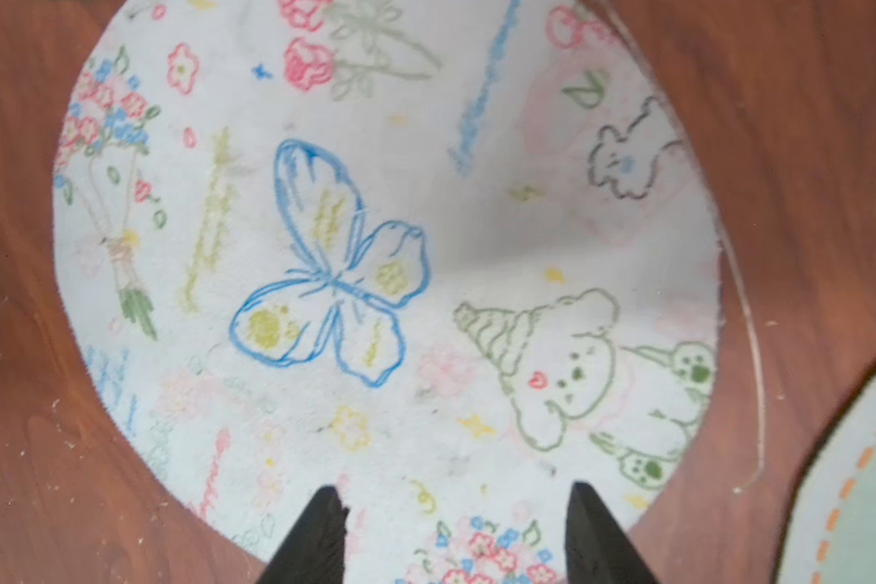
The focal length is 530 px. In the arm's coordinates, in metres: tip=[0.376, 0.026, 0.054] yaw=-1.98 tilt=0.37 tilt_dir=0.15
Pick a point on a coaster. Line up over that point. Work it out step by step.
Coaster: at (386, 231)
Where the gripper would land: (497, 402)
Error right in the image ≈ -0.028 m
Error up in the image ≈ 0.040 m
Image right, in the arm's axes = (cos(yaw), sin(yaw)) = (cos(-1.98), sin(-1.98)) = (-0.398, -0.917)
Image up, in the arm's axes = (-sin(yaw), cos(yaw)) = (0.917, -0.398)
Move = error right · image right + error up · image up = -0.028 · (-0.398, -0.917) + 0.040 · (0.917, -0.398) = (0.048, 0.010) m
New position = tip + move = (0.376, 0.026) + (0.048, 0.010) = (0.424, 0.036) m
Distance to move = √(0.048² + 0.010²) = 0.049 m
Already lined up (within 0.02 m)? 0.049 ≥ 0.02, so no
